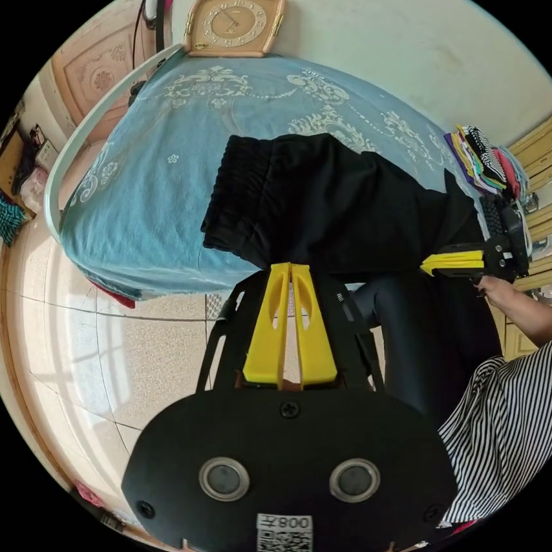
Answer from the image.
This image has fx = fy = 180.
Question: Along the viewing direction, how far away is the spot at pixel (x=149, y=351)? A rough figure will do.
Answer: 72cm.

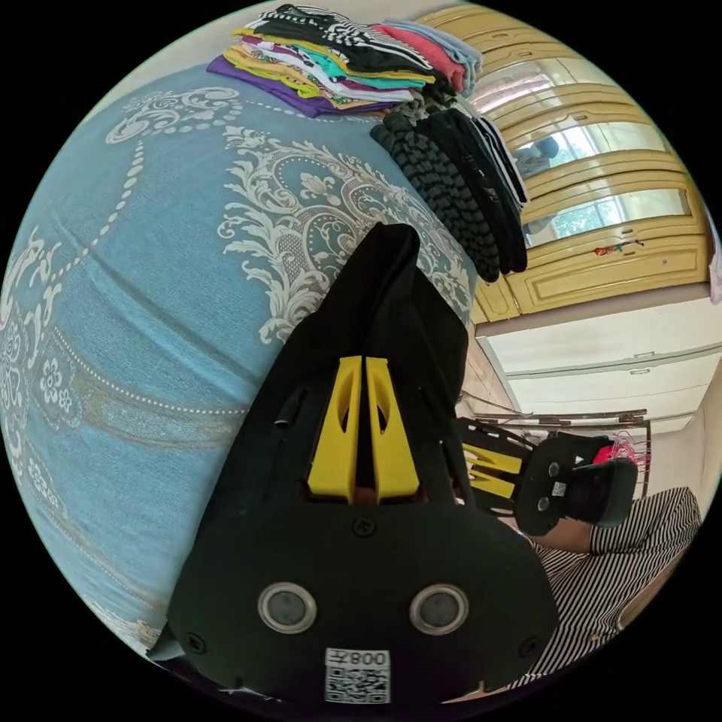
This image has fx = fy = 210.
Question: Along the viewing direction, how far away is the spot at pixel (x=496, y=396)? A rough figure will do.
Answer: 196cm.

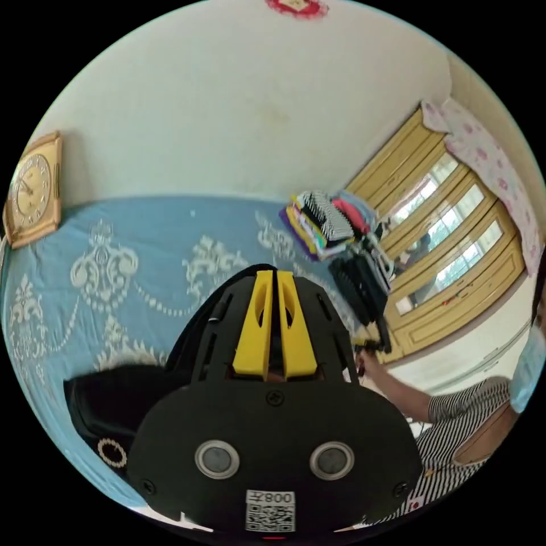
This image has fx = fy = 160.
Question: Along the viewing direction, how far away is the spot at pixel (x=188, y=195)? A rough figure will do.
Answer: 66cm.

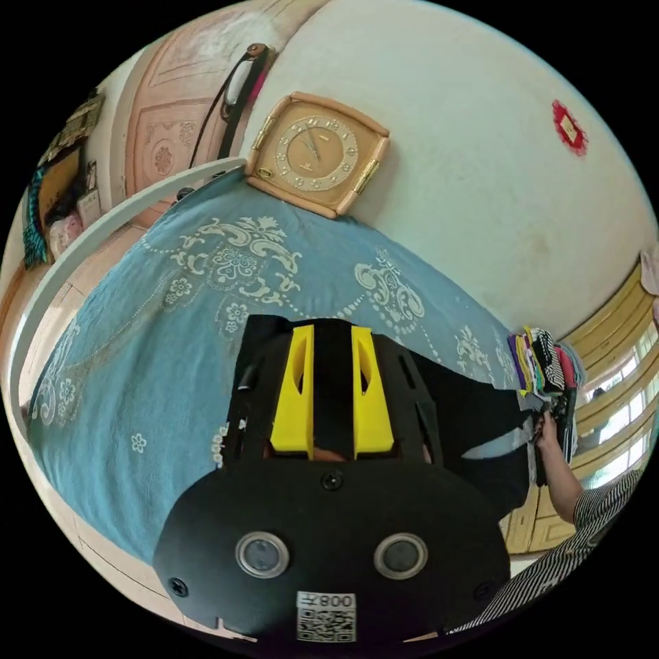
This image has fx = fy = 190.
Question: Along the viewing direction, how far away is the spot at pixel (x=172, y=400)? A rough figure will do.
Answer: 19cm.

